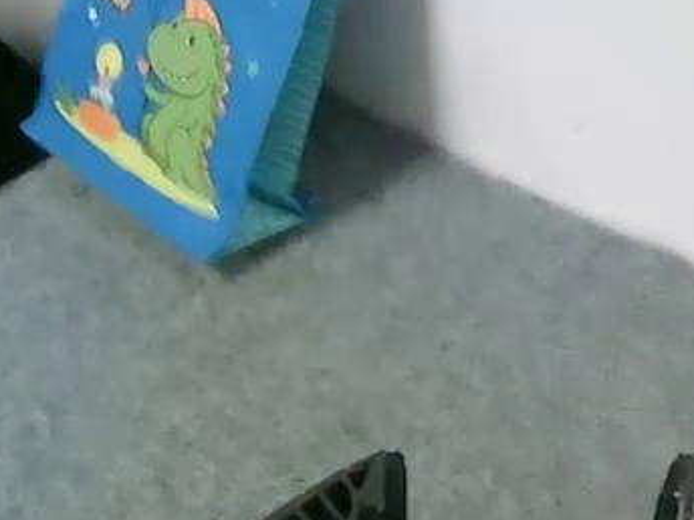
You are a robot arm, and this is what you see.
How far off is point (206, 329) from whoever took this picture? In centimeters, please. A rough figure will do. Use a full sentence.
In camera coordinates, point (206, 329) has a depth of 51 centimeters.
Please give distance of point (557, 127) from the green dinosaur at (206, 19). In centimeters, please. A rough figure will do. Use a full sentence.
Taking depth into account, point (557, 127) and the green dinosaur at (206, 19) are 20 centimeters apart.
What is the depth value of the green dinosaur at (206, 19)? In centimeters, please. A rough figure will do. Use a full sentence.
From the lens, the green dinosaur at (206, 19) is about 53 centimeters away.
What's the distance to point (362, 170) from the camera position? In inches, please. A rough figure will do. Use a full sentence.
The range from the camera to point (362, 170) is 23 inches.
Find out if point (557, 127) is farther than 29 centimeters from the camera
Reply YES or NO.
YES
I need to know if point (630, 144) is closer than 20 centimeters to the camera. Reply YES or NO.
NO
